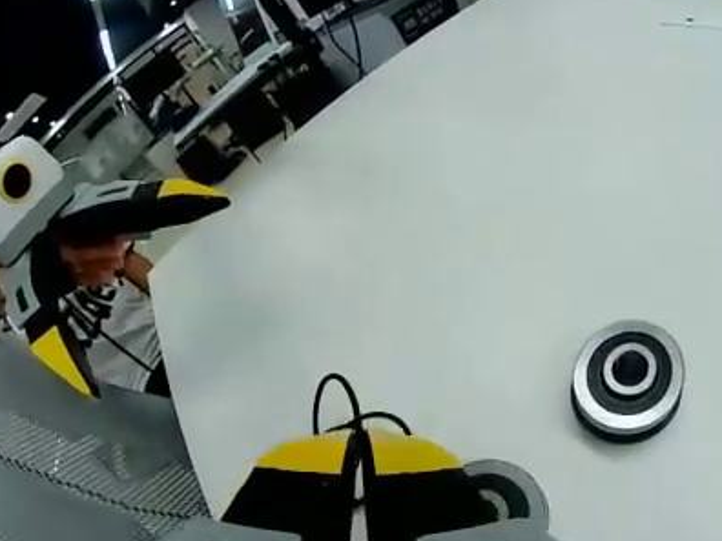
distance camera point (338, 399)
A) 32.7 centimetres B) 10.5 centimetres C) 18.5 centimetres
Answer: C)
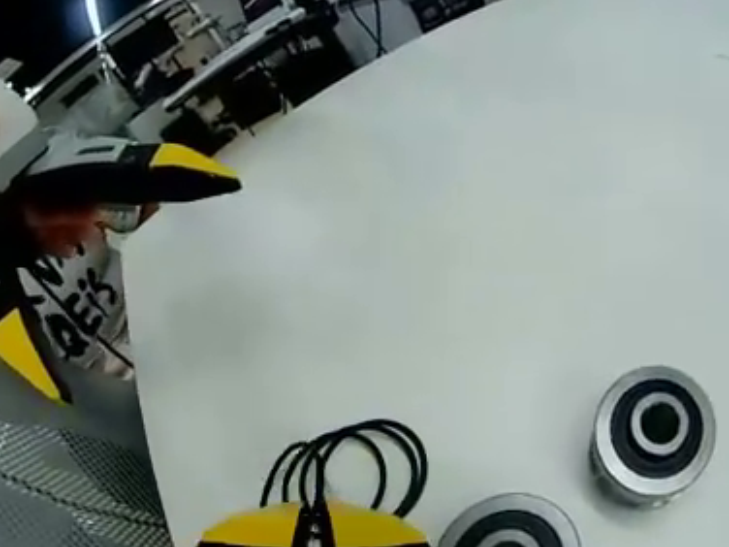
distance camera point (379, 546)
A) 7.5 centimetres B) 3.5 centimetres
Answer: A)
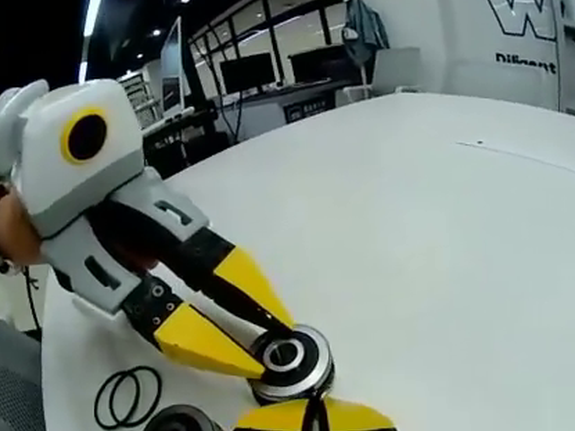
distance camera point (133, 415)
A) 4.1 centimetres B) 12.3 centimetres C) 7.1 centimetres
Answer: B)
